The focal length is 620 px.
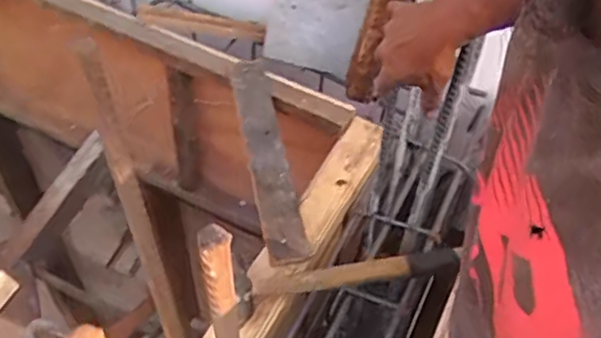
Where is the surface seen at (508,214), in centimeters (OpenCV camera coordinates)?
(10.9, 2.4, 32.5)

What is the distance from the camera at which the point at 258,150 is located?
0.955 metres

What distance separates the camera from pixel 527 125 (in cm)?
30.8

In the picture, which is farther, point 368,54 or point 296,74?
point 296,74

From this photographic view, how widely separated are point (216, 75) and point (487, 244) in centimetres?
85.9

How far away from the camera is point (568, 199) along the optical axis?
24.6 cm

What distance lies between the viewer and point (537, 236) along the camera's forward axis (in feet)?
0.867

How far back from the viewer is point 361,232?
942mm

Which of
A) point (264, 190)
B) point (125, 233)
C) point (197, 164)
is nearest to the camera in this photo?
point (264, 190)

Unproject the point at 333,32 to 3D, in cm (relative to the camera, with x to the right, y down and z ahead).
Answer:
(5.9, -24.3, 111.0)

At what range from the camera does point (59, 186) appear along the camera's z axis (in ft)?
4.396

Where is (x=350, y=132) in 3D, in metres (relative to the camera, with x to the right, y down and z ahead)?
(0.081, -0.058, 1.006)

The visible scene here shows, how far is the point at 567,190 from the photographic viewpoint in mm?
246

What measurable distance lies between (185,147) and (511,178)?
101.5 centimetres

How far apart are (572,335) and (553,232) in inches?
1.61

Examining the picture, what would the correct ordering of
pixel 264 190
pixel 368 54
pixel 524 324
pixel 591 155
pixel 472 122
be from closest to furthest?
pixel 591 155 < pixel 524 324 < pixel 264 190 < pixel 368 54 < pixel 472 122

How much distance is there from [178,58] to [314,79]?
0.299 m

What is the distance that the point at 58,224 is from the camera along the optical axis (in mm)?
1355

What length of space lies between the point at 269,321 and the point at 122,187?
1.786 feet

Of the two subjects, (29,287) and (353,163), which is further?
(29,287)

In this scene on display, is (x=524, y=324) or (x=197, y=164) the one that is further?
(x=197, y=164)

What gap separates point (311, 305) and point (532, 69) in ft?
1.874

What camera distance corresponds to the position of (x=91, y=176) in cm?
139.6
